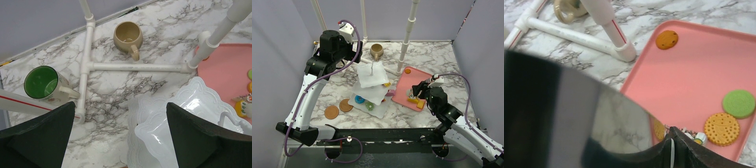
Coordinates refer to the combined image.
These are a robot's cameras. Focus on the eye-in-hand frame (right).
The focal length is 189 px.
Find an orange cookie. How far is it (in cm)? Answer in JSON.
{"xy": [667, 39], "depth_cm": 36.1}
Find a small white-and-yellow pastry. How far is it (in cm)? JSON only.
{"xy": [696, 135], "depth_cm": 25.7}
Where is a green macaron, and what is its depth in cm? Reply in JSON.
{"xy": [738, 103], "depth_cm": 27.8}
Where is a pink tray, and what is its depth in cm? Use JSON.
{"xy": [710, 72], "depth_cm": 31.7}
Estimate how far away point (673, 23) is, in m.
0.372
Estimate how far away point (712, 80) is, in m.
0.311
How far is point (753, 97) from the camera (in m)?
0.273
